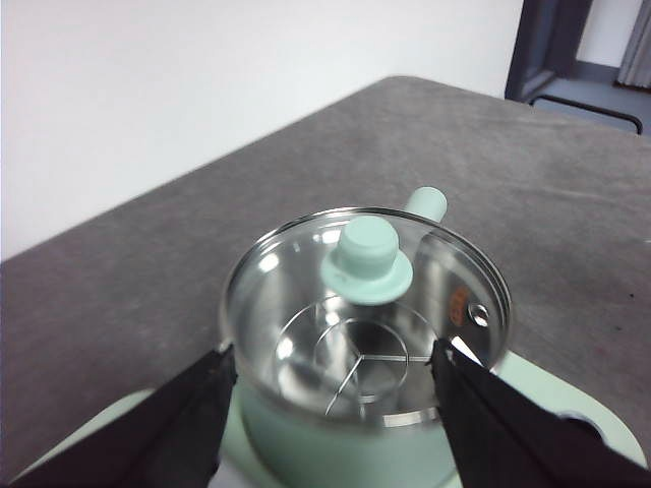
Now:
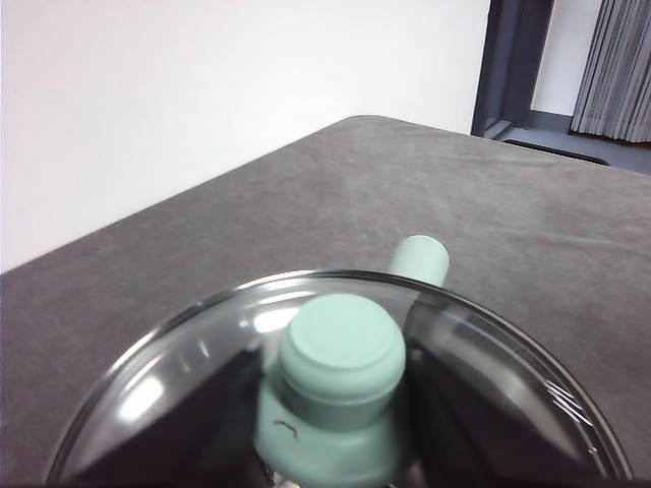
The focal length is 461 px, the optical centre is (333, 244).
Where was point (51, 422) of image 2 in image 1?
[171, 306]
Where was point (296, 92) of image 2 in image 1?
[339, 56]
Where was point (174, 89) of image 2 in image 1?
[239, 60]
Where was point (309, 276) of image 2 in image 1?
[353, 211]
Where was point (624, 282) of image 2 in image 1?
[601, 228]
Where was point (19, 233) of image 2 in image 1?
[127, 176]
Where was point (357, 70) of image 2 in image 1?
[394, 34]
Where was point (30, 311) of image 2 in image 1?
[142, 235]
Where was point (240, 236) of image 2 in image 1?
[292, 183]
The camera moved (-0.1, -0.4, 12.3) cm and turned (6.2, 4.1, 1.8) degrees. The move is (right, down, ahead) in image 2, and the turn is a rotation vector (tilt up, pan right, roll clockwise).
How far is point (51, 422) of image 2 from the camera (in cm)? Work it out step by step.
Match in image 1: (171, 306)
Lens distortion: small
Corrected for the turn = (171, 306) rotated by (-6.2, -4.1, -1.8) degrees = (132, 366)
Shift in x = 132 - 51 = 81 px
Pixels from centre = 132 - 333 = -201 px
Depth = (focal length * move right - pixels from centre * move ahead) / shift = (461 * (-0.1) - (-201) * 12.3) / 81 = (-46.1 - (-2472.3)) / 81 = 2426.2 / 81 = 30.0 cm
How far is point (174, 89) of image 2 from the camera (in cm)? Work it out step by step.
Match in image 1: (239, 60)
Lens distortion: small
Corrected for the turn = (239, 60) rotated by (-6.2, -4.1, -1.8) degrees = (203, 116)
Shift in x = 203 - 174 = 29 px
Pixels from centre = 203 - 333 = -130 px
Depth = (focal length * move right - pixels from centre * move ahead) / shift = (461 * (-0.1) - (-130) * 12.3) / 29 = (-46.1 - (-1599)) / 29 = 1552.9 / 29 = 53.5 cm
